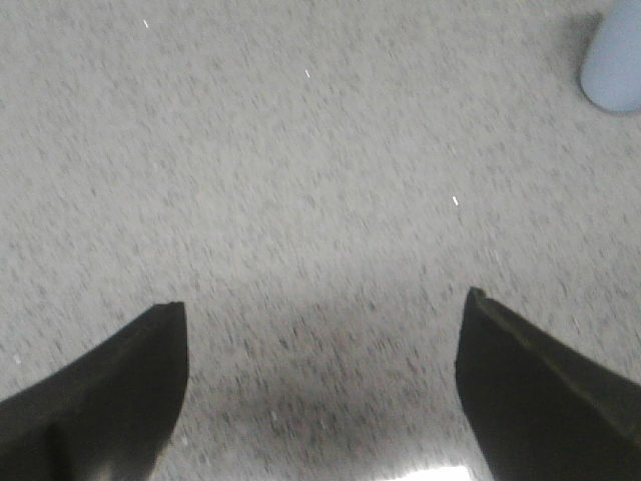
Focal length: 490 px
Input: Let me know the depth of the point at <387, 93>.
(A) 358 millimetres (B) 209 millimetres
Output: (A) 358 millimetres
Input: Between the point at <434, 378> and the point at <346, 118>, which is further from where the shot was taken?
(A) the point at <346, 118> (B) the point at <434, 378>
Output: (A) the point at <346, 118>
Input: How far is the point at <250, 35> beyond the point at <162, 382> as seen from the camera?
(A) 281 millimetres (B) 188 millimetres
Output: (A) 281 millimetres
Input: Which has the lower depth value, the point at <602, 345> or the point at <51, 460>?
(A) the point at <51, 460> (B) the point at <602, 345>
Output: (A) the point at <51, 460>
